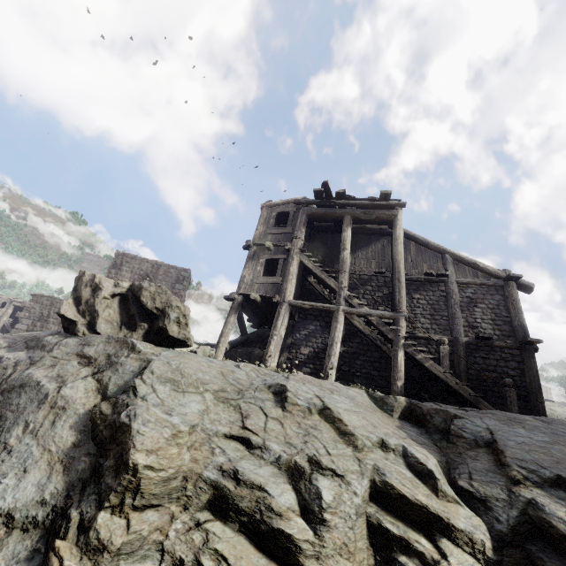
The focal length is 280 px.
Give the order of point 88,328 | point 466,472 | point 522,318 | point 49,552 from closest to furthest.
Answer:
point 49,552 < point 466,472 < point 88,328 < point 522,318

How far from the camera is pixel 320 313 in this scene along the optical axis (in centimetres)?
1391

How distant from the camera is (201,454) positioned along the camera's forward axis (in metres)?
5.05

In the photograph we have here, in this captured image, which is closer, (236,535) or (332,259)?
(236,535)

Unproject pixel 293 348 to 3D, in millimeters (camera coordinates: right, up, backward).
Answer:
(481, -3076, -13391)

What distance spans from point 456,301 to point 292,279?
751 centimetres

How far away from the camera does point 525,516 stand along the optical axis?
16.3 ft

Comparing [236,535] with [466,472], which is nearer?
[236,535]

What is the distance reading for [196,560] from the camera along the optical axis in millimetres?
4113

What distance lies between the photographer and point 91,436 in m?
5.20

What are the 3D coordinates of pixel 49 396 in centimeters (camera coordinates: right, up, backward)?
(-492, -239, -596)

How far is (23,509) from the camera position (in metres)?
4.39

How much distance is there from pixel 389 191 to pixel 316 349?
7.83m

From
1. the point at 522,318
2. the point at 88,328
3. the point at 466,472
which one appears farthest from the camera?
the point at 522,318

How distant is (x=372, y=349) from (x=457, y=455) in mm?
6110

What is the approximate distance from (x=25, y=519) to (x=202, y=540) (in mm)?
2778

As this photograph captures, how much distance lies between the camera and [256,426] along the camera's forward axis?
5648mm

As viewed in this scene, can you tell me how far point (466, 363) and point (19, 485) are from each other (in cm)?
1373

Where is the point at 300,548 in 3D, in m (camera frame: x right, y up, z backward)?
(0.26, -4.02, -4.28)

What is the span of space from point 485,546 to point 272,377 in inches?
199

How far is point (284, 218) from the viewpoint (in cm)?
1588

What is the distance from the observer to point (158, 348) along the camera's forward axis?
711cm
